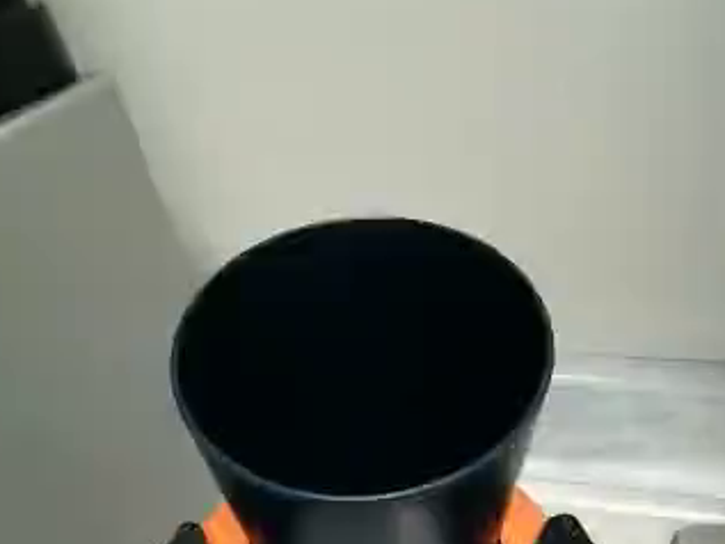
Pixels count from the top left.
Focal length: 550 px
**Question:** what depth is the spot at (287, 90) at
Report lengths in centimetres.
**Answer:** ~37.9 centimetres.

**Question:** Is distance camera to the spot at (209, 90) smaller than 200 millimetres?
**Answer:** Nope.

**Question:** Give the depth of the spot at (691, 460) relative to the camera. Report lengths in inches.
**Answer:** ~16.1 inches.

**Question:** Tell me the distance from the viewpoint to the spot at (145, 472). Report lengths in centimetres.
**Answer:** ~32.7 centimetres.

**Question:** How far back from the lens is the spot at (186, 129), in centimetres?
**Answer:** ~40.8 centimetres.

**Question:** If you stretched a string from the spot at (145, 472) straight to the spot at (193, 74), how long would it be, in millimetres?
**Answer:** ~256 millimetres.

